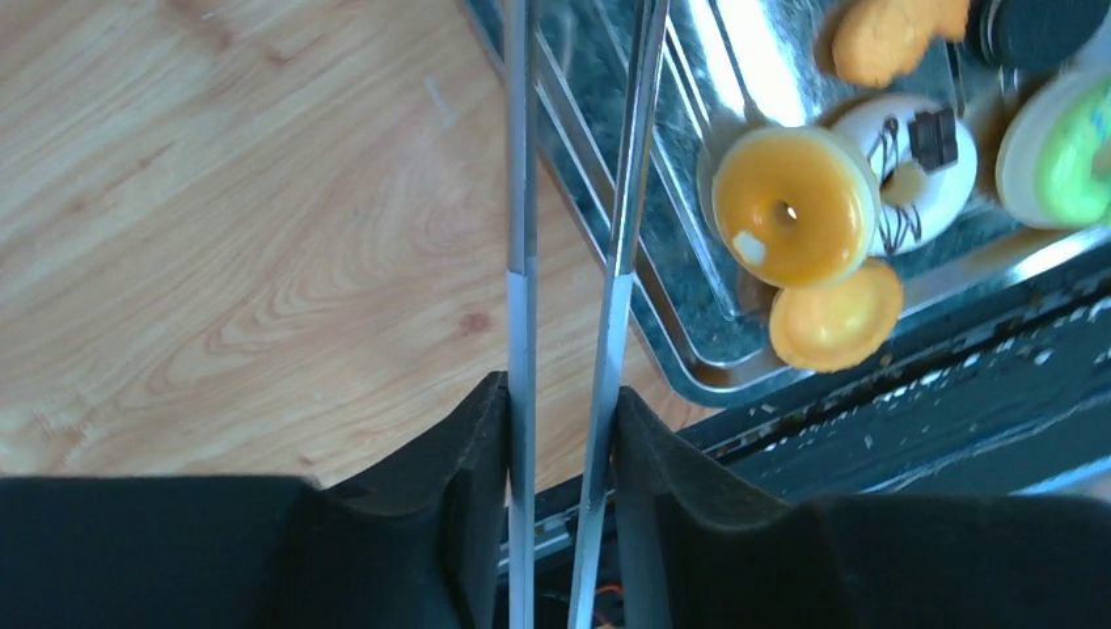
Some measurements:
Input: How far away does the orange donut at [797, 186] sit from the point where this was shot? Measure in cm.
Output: 22 cm
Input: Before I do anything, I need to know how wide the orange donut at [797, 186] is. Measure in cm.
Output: 6 cm
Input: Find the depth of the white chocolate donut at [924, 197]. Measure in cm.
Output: 24 cm
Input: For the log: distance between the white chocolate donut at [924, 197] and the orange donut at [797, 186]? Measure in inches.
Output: 3 in
